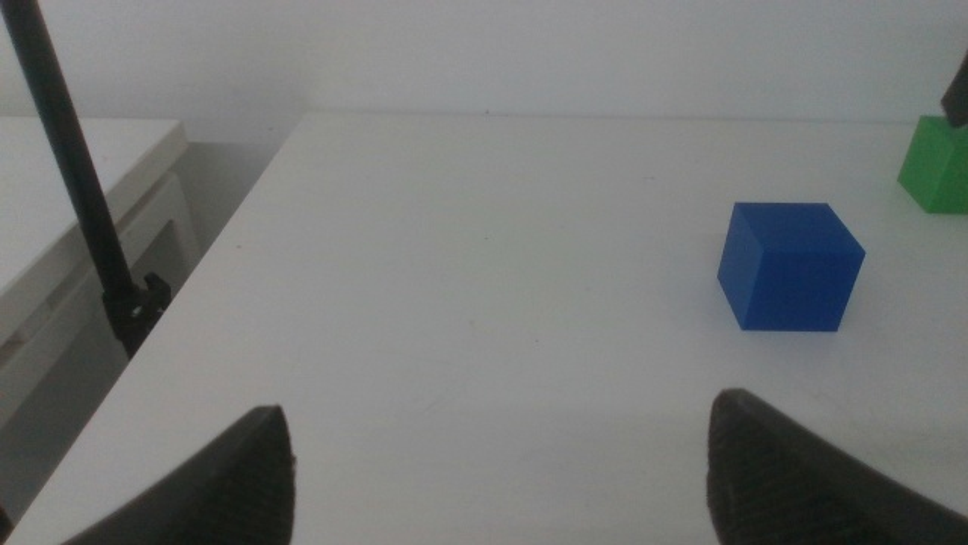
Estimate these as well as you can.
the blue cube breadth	7 centimetres
